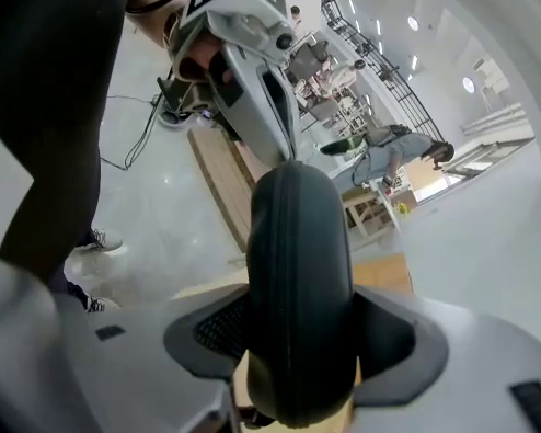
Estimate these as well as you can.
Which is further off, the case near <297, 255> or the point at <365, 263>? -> point at <365, 263>
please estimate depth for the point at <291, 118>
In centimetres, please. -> 13.4
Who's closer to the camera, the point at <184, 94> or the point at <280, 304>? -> point at <280, 304>
